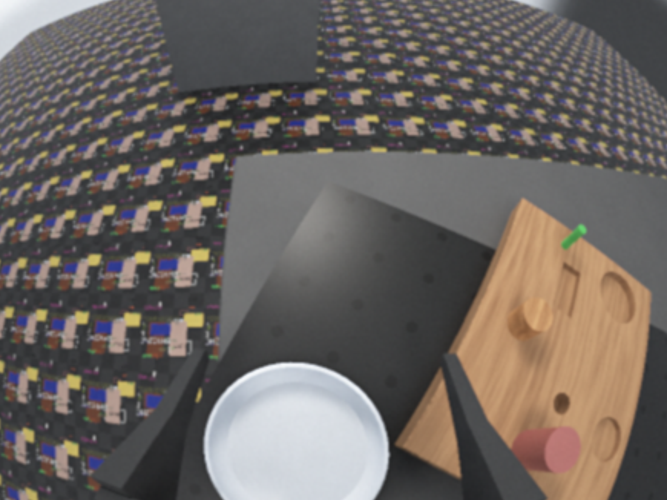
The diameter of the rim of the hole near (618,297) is 4.9 cm.
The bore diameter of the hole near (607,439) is 3.4 cm.
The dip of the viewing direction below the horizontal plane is 61°.
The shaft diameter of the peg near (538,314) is 2.3 cm.
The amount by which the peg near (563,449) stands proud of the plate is 3.5 cm.
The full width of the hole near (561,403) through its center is 1.6 cm.
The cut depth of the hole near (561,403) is 1.4 cm.
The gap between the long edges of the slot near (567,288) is 1.9 cm.
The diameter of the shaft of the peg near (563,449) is 2.7 cm.
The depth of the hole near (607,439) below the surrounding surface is 0.6 cm.
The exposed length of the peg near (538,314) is 2.1 cm.
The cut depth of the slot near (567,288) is 0.6 cm.
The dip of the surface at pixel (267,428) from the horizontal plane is 0°.
